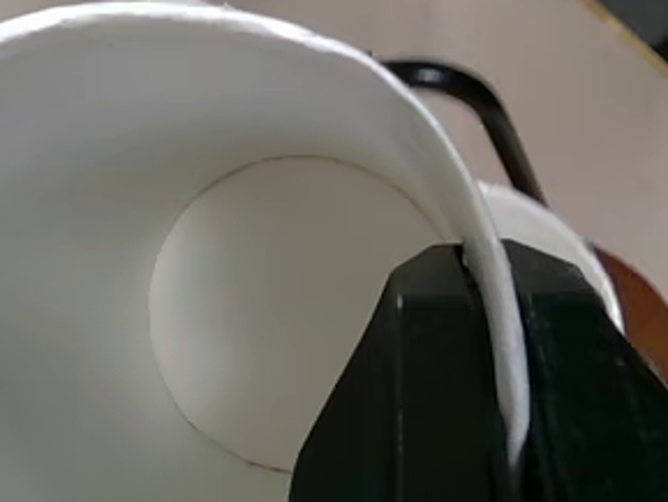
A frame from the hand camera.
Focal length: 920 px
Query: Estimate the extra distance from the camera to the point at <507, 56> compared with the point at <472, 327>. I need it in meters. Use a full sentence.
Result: Relative to the camera, the point at <507, 56> is deeper than the point at <472, 327> by 0.25 meters.
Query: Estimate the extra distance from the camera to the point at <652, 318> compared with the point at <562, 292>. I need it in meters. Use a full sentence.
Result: Relative to the camera, the point at <652, 318> is deeper than the point at <562, 292> by 0.19 meters.
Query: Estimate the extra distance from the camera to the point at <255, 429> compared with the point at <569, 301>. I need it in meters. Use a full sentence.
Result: Relative to the camera, the point at <255, 429> is deeper than the point at <569, 301> by 0.07 meters.
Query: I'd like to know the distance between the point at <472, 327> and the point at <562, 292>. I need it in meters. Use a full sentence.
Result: The distance of the point at <472, 327> from the point at <562, 292> is about 0.01 meters.
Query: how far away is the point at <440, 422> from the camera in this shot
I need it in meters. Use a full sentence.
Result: From the lens, the point at <440, 422> is about 0.06 meters away.
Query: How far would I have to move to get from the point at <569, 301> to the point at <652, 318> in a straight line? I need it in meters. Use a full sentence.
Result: The 3D distance between the point at <569, 301> and the point at <652, 318> comes to 0.21 meters.
